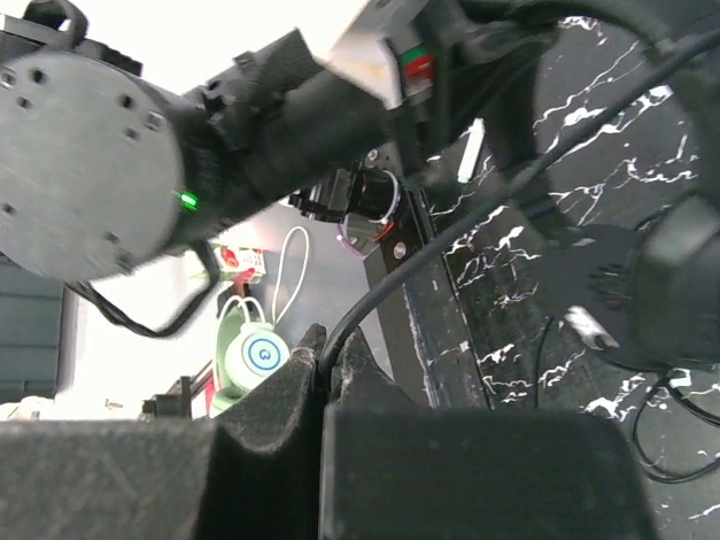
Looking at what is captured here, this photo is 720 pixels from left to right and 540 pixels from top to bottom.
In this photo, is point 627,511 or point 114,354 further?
point 114,354

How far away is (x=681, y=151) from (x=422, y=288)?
0.286 meters

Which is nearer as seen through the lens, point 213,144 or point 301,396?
point 301,396

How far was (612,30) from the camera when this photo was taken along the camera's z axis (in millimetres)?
413

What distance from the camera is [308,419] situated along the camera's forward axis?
7.6cm

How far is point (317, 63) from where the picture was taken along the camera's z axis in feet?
0.610

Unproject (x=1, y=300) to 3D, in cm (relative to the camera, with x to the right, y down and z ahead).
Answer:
(-149.9, 12.8, 206.3)

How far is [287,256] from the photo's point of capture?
85.1 centimetres

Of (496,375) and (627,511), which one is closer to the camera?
(627,511)

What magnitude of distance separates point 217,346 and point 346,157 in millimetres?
701

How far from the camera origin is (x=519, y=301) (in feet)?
1.490

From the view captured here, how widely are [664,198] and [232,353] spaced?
1.954ft

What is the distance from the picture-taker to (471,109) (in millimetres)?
233

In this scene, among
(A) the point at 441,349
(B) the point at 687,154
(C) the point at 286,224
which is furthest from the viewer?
(C) the point at 286,224

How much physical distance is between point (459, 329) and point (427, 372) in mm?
64

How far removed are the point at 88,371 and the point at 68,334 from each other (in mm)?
203

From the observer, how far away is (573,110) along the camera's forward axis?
434 millimetres

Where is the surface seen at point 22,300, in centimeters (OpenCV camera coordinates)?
(-143.6, 13.0, 209.9)

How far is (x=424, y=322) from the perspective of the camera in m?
0.555

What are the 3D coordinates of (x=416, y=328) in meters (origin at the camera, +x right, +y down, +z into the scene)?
(0.064, 0.066, 0.563)

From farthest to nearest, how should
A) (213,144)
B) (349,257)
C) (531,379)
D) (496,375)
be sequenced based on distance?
(349,257), (496,375), (531,379), (213,144)

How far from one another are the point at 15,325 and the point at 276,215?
1.747m

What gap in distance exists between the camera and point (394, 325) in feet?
1.943
